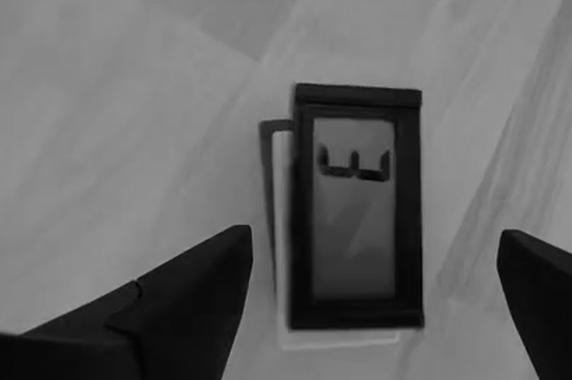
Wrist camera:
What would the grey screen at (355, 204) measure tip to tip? I make the grey screen at (355, 204) about 4.7 centimetres.
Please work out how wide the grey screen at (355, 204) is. Around 2.2 centimetres, I'd say.
